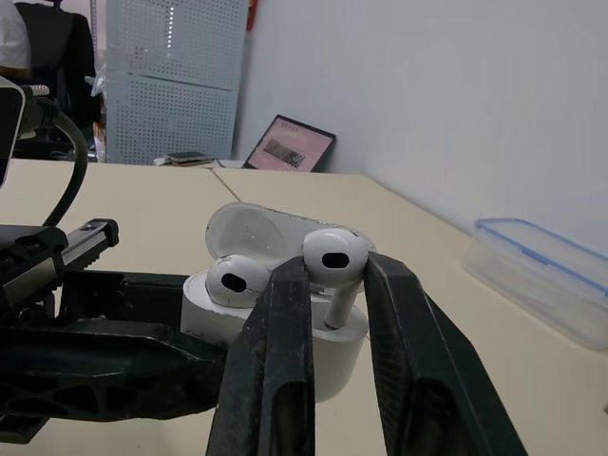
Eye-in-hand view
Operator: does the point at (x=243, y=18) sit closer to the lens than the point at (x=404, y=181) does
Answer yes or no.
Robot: no
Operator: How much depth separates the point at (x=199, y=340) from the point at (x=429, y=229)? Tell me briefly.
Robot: Just about 22.1 inches.
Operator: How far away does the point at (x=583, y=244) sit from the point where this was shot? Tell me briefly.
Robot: Approximately 20.7 inches.
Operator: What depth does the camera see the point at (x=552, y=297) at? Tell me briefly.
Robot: Roughly 17.1 inches from the viewpoint.
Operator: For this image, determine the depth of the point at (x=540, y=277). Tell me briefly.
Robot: About 17.4 inches.
